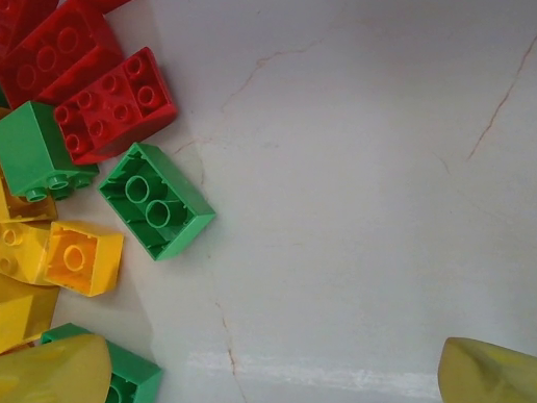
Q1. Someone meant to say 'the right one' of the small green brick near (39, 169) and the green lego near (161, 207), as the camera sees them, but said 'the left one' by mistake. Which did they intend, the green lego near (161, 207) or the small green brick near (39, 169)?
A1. the green lego

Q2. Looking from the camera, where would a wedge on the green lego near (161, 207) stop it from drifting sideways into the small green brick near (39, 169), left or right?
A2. left

